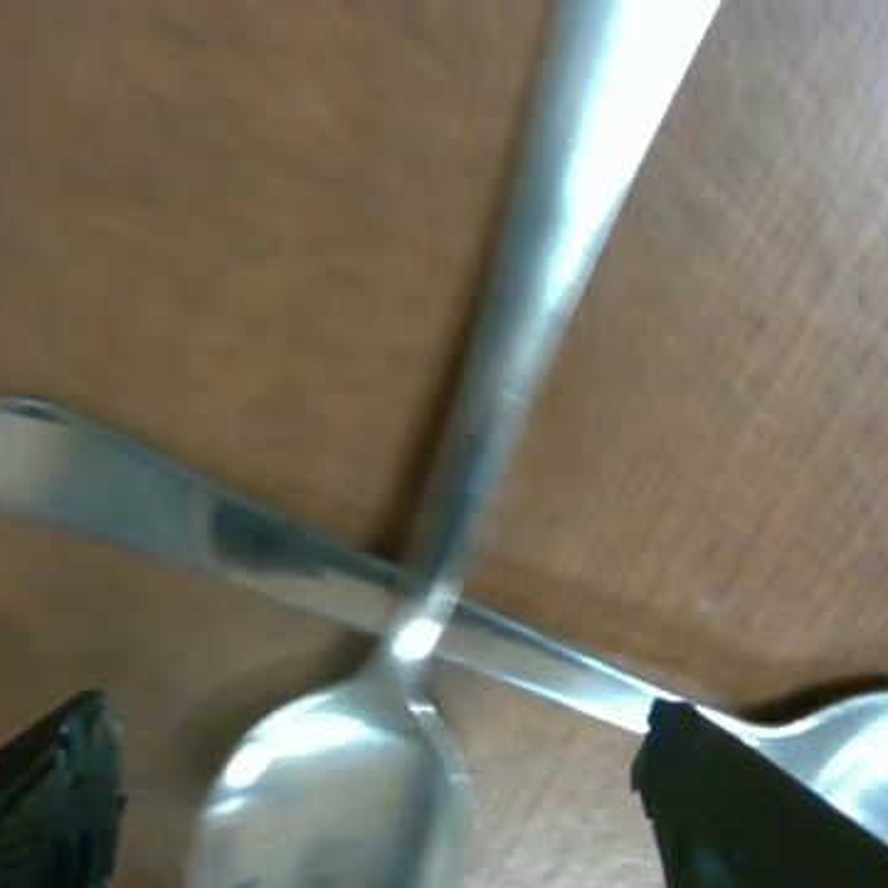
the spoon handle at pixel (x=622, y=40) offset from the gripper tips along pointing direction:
1.3in
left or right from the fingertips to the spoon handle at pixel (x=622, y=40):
right
